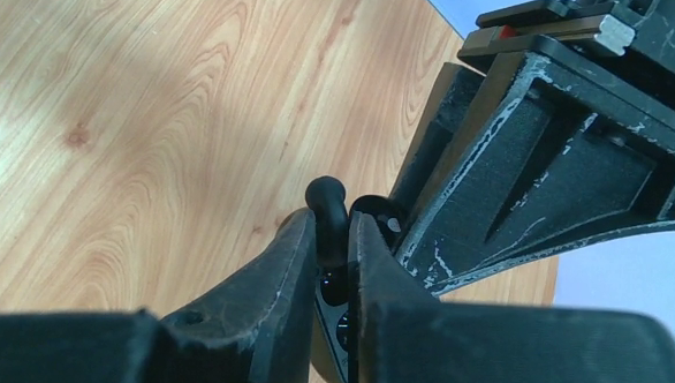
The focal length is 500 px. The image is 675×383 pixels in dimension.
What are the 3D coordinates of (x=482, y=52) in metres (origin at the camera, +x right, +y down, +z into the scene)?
(0.045, -0.044, 0.153)

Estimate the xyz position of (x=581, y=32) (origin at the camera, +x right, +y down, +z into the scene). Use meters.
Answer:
(0.059, -0.038, 0.117)

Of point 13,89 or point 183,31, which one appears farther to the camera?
point 183,31

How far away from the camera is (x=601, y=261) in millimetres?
648

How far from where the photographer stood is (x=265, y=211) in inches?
15.46

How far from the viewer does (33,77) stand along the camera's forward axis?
0.976 ft

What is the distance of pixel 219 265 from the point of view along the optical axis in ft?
1.189

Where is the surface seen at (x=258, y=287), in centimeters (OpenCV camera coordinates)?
(-1.4, 1.7, 9.1)

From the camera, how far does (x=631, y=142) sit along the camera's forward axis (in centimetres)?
13.5

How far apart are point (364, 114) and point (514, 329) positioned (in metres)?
0.452

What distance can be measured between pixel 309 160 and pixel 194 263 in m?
0.132

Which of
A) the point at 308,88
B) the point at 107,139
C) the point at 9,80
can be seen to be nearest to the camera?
the point at 9,80

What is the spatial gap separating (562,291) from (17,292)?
2.041ft

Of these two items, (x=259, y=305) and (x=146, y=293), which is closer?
(x=259, y=305)

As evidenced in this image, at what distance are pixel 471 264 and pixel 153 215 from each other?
9.80 inches

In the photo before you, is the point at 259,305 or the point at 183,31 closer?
the point at 259,305

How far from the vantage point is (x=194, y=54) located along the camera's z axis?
36.8 cm

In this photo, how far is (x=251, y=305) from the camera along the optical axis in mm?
82

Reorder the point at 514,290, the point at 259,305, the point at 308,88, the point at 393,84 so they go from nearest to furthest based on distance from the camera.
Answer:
1. the point at 259,305
2. the point at 308,88
3. the point at 393,84
4. the point at 514,290

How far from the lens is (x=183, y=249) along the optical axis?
347 millimetres

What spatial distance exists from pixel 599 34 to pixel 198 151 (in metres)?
0.298

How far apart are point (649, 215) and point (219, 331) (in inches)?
5.20

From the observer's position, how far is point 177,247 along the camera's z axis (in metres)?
0.344
